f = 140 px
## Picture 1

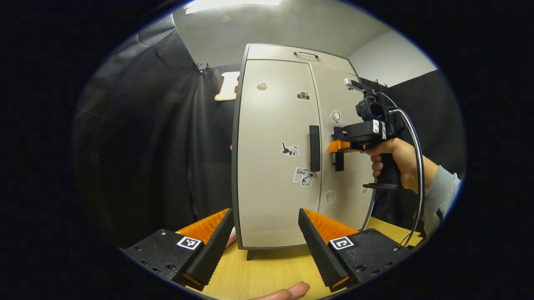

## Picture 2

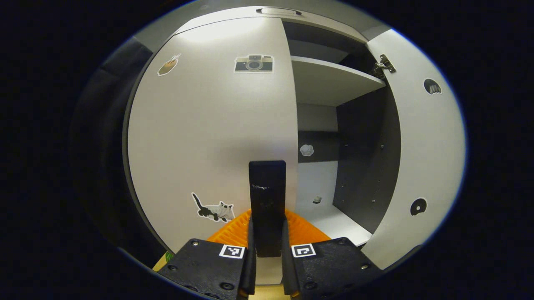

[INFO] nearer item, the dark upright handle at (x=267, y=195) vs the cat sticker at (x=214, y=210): the dark upright handle
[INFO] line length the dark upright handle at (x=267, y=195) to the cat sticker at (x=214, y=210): 3.2 inches
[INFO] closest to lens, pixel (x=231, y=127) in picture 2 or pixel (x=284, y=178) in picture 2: pixel (x=284, y=178) in picture 2
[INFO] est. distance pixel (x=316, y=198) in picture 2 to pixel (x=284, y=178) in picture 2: 17.3 inches
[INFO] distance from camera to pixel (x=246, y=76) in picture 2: 5.2 inches
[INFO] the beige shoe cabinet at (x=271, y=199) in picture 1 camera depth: 14.5 inches
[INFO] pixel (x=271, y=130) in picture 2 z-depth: 5.4 inches
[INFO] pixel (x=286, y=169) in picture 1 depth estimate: 14.7 inches
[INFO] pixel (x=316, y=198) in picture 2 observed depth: 18.4 inches
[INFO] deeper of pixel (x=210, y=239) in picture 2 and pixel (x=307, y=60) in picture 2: pixel (x=307, y=60) in picture 2
